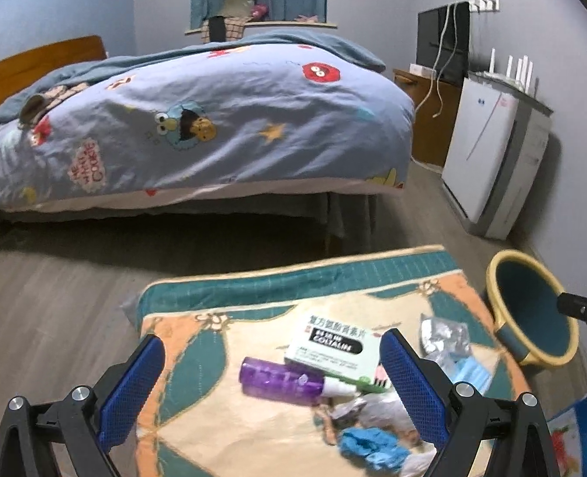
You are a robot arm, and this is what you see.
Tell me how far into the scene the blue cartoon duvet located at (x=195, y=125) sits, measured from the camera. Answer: Roughly 0.517 metres from the viewpoint.
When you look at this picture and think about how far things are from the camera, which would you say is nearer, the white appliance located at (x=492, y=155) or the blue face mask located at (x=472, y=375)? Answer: That would be the blue face mask.
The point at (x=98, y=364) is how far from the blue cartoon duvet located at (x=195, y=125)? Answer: Roughly 0.599 metres.
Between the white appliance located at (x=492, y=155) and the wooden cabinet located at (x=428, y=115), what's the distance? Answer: 0.590 metres or so.
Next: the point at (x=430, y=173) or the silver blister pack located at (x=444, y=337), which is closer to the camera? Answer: the silver blister pack located at (x=444, y=337)
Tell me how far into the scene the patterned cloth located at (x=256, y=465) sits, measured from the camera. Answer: Depth: 0.195 metres.
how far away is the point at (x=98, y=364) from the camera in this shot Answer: I'd estimate 0.459 metres.
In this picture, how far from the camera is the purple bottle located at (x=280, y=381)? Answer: Its depth is about 0.249 metres.
